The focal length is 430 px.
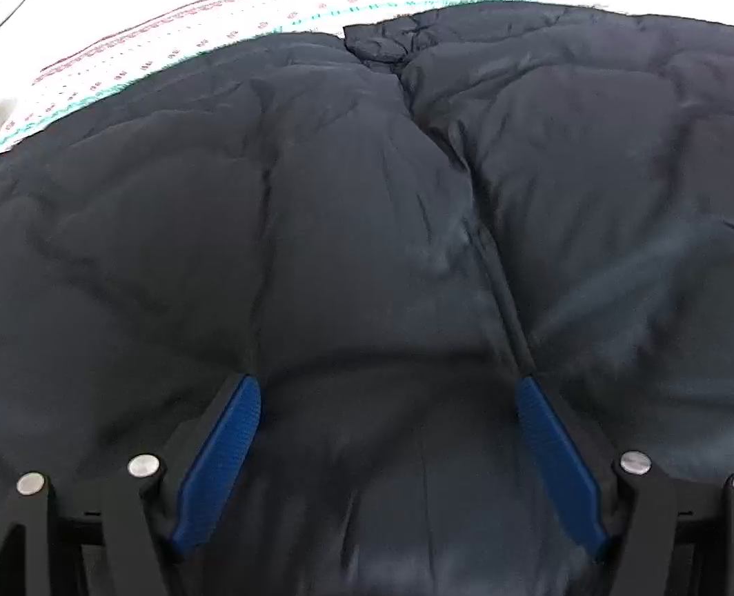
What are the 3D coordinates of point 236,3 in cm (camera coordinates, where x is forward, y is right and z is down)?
(38.0, -15.4, -33.0)

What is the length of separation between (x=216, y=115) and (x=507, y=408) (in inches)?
6.99

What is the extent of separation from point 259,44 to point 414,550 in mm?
268

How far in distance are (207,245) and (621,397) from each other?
149 millimetres

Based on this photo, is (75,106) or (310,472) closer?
(310,472)

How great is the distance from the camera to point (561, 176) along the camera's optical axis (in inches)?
5.55

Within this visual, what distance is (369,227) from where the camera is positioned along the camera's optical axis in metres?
0.139

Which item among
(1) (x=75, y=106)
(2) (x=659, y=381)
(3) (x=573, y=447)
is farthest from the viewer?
(1) (x=75, y=106)

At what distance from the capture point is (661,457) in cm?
9.8

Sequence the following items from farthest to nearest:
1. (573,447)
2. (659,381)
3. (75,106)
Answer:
(75,106) → (659,381) → (573,447)

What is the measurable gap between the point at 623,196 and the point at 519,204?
42mm

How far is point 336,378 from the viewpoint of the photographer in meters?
0.125

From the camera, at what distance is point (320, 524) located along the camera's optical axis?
0.108 m

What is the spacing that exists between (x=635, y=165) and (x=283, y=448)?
0.161m

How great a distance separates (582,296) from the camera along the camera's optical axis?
126mm

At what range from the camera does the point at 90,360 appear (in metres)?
0.130

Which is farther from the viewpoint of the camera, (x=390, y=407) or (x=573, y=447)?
(x=390, y=407)

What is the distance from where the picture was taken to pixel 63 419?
0.118m

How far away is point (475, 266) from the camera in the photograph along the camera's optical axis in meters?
0.139

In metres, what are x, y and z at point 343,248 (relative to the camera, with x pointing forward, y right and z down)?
(0.137, -0.008, -0.016)

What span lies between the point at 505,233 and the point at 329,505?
0.105m

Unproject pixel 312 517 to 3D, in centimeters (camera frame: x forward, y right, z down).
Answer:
(10.9, -1.6, 6.3)
